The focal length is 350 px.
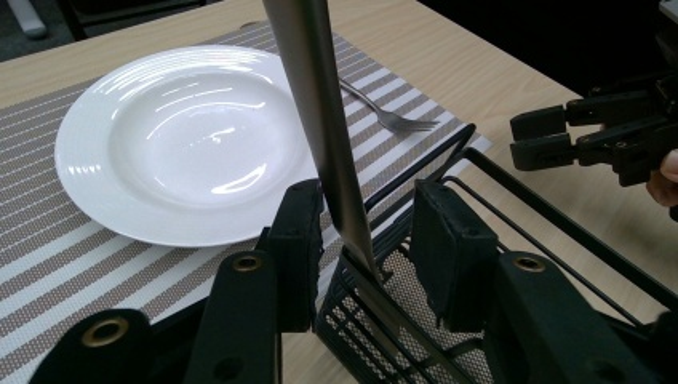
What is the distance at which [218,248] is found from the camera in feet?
0.806

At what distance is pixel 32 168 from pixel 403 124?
0.313m

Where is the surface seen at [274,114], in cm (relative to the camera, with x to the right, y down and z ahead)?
(-5.7, -7.0, 31.5)

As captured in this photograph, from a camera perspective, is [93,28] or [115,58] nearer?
[115,58]

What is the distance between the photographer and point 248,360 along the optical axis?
0.050 m

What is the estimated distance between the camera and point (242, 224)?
22.4 cm

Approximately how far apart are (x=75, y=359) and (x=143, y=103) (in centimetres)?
28.2

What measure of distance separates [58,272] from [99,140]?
0.313ft

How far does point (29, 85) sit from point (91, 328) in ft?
1.217

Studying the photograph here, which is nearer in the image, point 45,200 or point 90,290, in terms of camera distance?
point 90,290

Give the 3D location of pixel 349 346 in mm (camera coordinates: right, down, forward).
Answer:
(7, 95, 211)

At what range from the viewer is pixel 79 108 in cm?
25.9

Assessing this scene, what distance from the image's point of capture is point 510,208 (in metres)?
0.306

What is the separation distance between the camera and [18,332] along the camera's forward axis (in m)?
0.200

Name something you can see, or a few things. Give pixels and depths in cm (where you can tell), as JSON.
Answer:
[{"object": "rack", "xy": [446, 319]}, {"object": "knife", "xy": [320, 136]}, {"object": "placemat", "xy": [48, 271], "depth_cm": 22.1}]

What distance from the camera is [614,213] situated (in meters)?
0.316

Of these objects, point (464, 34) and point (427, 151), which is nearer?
point (427, 151)

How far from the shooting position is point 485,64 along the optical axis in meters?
0.437
